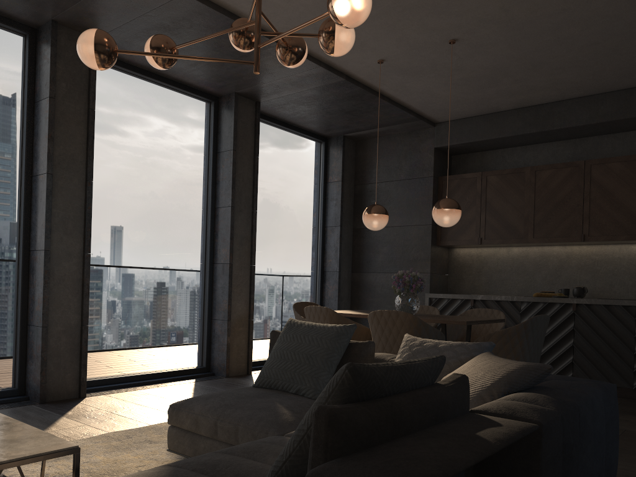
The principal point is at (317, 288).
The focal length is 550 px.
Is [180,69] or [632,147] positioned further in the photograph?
[632,147]

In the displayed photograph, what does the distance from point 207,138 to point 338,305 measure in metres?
2.72

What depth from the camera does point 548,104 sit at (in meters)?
5.92

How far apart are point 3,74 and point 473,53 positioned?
12.7ft

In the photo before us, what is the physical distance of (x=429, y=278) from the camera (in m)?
6.78

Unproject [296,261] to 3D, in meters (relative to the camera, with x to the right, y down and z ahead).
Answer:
(-0.28, -0.35, 7.04)

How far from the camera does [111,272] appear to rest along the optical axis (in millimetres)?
5050

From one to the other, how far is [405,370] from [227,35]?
3.78 meters

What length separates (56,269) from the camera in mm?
4390

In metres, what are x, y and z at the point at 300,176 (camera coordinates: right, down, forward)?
(-0.22, -1.44, 7.07)

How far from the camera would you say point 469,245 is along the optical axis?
670 centimetres

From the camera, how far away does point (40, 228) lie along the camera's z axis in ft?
14.2

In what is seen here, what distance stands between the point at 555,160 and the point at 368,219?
2.84m

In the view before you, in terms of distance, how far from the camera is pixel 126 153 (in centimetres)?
514

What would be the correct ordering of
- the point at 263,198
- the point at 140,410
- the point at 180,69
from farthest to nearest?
the point at 263,198
the point at 180,69
the point at 140,410

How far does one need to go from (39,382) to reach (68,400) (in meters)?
0.27

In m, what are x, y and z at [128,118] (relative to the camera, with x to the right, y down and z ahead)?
(-1.78, -1.59, 5.15)

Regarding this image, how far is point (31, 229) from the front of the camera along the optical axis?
14.6ft

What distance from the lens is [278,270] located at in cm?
679

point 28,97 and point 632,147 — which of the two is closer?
point 28,97

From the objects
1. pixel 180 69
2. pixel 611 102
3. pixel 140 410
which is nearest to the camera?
pixel 140 410

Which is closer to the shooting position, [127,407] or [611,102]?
[127,407]

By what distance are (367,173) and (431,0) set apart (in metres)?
3.51
